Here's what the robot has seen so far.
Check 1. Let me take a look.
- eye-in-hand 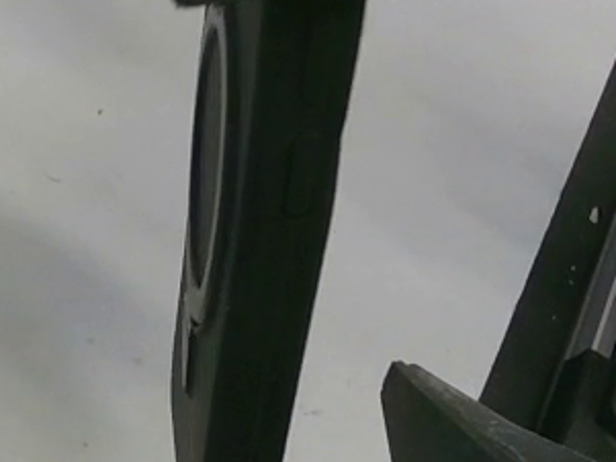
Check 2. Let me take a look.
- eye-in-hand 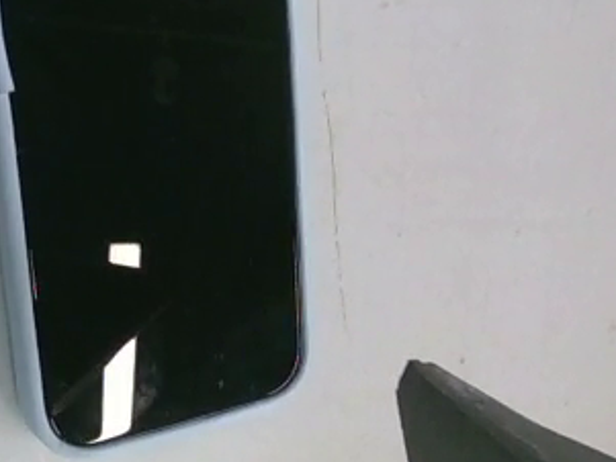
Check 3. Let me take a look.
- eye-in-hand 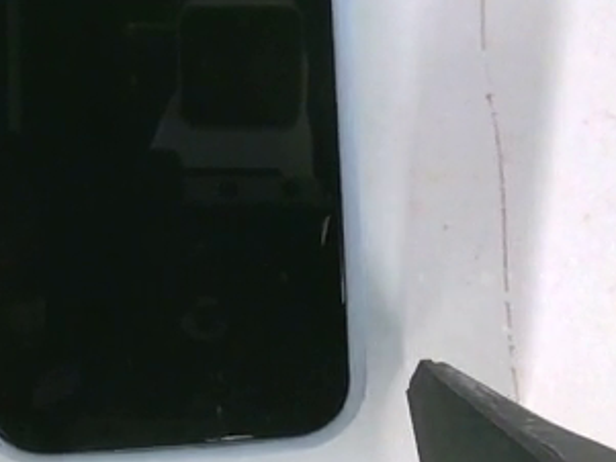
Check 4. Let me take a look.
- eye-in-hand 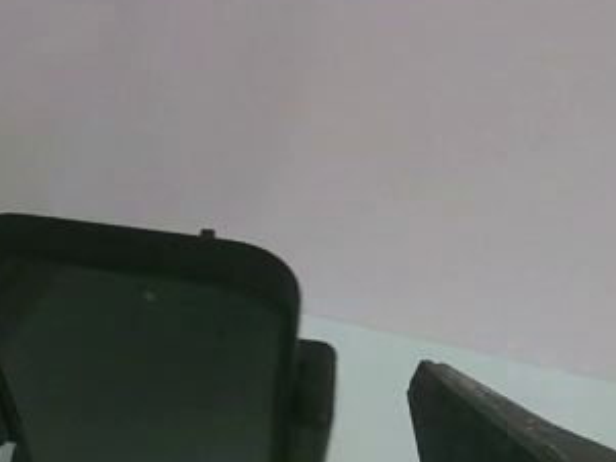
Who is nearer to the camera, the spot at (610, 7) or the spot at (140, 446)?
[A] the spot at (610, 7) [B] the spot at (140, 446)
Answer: [B]
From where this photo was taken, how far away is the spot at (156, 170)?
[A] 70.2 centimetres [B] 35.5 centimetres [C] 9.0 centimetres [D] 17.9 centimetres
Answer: [B]
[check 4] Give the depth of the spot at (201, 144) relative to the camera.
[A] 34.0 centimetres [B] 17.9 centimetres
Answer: [A]
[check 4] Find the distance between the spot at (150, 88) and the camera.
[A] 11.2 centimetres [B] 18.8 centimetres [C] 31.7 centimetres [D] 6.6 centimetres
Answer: [C]
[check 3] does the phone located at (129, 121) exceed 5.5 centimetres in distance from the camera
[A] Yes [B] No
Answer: [A]
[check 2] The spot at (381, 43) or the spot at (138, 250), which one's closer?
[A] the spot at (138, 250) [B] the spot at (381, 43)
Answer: [A]
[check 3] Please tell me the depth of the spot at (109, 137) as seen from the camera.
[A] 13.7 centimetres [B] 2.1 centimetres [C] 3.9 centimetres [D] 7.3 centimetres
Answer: [A]
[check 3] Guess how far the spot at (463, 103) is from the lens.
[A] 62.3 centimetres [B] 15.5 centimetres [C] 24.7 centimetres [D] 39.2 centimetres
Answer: [B]
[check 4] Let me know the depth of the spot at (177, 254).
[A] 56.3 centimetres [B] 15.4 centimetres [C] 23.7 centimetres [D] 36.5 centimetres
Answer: [B]
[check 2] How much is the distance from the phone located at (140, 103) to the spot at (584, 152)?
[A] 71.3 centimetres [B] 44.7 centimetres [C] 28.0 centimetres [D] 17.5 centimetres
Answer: [D]
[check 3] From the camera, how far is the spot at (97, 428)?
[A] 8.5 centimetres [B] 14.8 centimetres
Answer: [B]
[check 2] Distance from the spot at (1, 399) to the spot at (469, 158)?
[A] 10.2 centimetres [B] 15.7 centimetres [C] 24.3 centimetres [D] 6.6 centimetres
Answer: [B]
